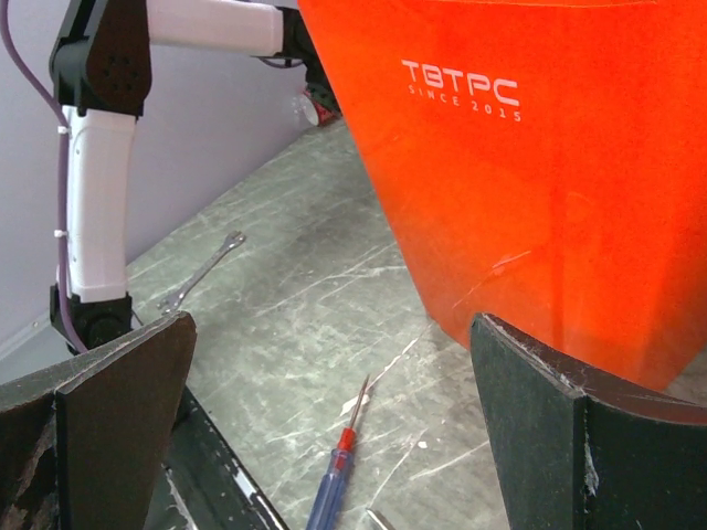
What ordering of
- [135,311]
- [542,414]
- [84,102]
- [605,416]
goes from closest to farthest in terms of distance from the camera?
[605,416], [542,414], [84,102], [135,311]

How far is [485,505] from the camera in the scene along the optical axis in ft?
1.271

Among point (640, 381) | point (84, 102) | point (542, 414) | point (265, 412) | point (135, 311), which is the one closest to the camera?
point (542, 414)

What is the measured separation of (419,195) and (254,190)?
0.550 m

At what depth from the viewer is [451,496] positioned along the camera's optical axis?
1.311 feet

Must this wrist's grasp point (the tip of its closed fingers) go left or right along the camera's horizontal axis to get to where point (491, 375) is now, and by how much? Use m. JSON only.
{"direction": "right", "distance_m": 0.043}

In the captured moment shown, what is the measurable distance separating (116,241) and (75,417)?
470 mm

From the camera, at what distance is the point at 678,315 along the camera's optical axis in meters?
0.309

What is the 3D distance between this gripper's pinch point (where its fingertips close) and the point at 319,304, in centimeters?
45.4

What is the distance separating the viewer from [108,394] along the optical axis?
9.7 centimetres

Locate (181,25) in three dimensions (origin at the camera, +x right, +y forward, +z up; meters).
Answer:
(-0.176, 0.485, 0.245)

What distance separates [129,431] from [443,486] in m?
0.360

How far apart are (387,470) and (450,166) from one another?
286mm

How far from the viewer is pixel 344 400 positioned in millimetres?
495

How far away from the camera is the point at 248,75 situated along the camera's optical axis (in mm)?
832

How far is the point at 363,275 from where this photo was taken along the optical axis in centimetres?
61.0

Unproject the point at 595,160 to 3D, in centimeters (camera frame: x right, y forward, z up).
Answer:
(10.2, 20.2, 4.4)

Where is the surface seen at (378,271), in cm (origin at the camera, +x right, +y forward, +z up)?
(3.1, 60.9, -0.8)

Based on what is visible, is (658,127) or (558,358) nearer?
(558,358)

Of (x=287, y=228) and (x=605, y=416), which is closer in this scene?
(x=605, y=416)

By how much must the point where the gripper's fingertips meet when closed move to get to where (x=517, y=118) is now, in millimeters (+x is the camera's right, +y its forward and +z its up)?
(81, 66, 84)

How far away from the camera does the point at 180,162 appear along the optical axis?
81.3 cm

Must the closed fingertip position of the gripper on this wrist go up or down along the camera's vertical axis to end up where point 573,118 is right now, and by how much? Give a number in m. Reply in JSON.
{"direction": "up", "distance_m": 0.077}

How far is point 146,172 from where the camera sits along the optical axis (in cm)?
79.1

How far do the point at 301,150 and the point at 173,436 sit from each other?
0.549m

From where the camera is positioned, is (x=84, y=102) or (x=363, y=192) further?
(x=363, y=192)

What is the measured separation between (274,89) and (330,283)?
446mm
